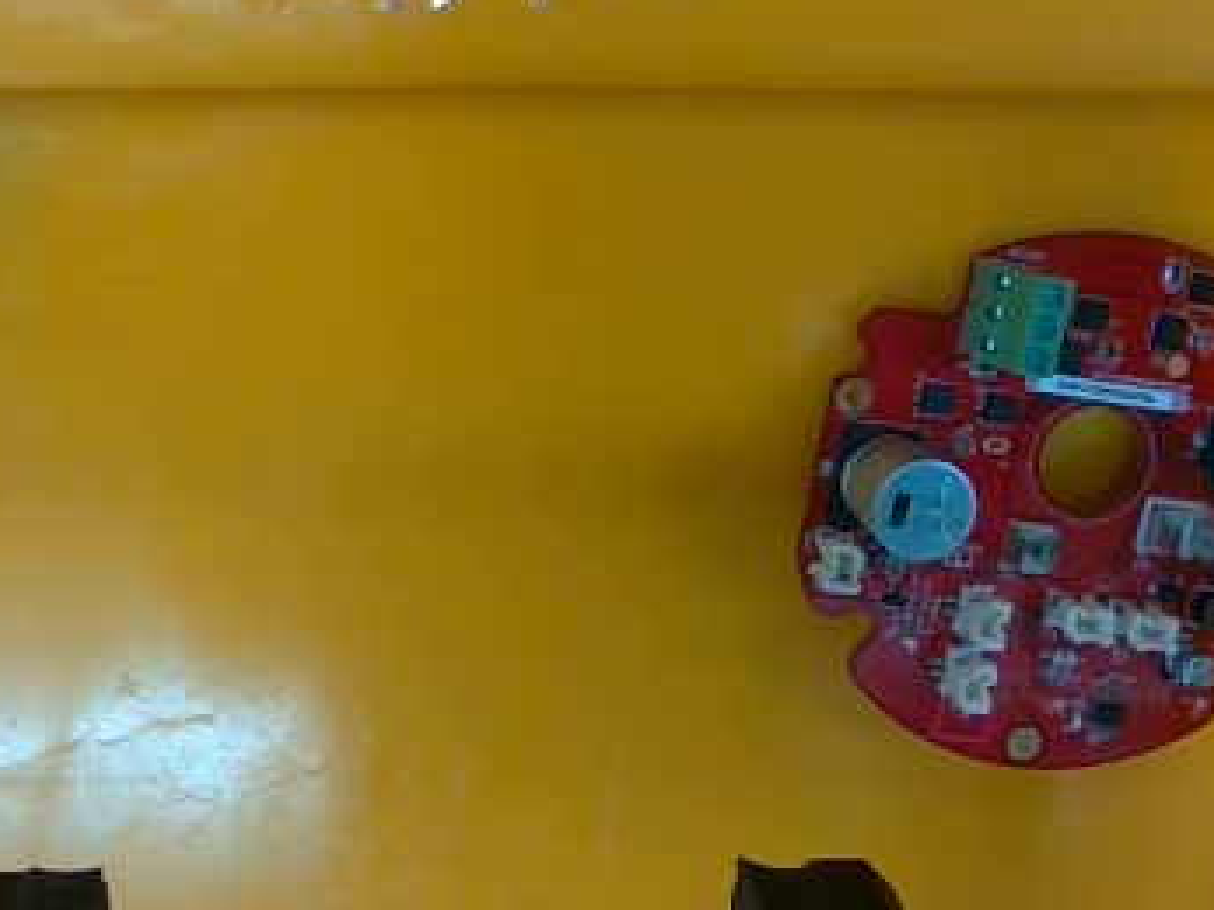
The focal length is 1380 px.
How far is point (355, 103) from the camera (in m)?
0.209
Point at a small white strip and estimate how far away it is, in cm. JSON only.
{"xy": [1096, 383], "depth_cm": 22.2}
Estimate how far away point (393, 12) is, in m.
0.141
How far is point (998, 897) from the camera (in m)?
0.262
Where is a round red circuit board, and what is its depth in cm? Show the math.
Position in the image: (1072, 498)
Edges: (1051, 236), (1051, 768)
Apparent size = 768 − 236 = 532 px
Actual size ≈ 9.2 cm
Distance = focal length × actual size ÷ apparent size = 1380 × 9.2 ÷ 532 = 23.9 cm
